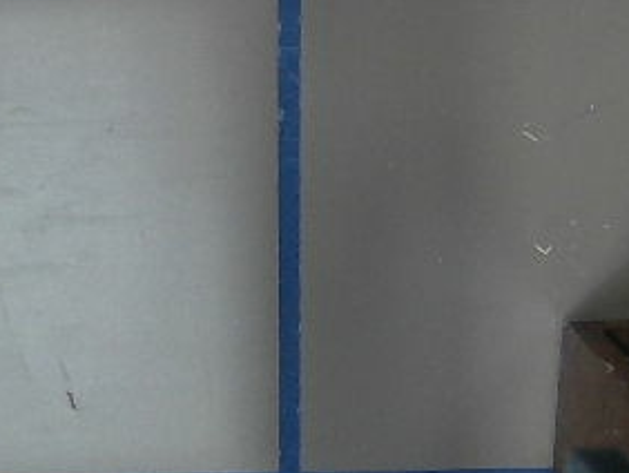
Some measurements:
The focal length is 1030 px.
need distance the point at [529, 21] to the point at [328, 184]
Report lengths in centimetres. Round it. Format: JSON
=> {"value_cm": 11}
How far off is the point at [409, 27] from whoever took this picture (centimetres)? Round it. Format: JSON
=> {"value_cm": 44}
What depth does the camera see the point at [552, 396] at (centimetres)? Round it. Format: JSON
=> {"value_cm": 49}
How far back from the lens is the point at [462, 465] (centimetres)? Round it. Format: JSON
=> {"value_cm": 50}
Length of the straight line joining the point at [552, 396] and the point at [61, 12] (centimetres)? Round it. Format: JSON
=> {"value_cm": 28}
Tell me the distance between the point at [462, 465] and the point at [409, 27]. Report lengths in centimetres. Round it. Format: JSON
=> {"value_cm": 20}
